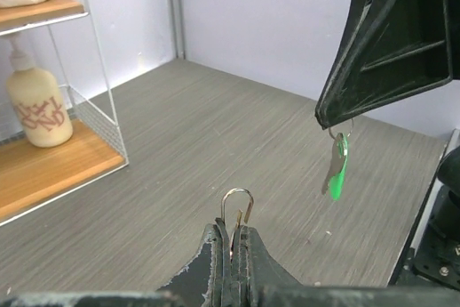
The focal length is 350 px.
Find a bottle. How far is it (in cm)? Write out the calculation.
Pixel: (32, 87)
Edge pixels: (11, 99), (56, 82)
Span in pixels = √((56 - 11)² + (99 - 82)²) = 48 px
Real span ≈ 7.2 cm
Distance from the camera = focal length × real span / span in pixels = 350 × 7.2 / 48 = 52.5 cm
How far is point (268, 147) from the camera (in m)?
0.65
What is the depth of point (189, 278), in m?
0.09
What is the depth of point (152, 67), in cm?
91.5
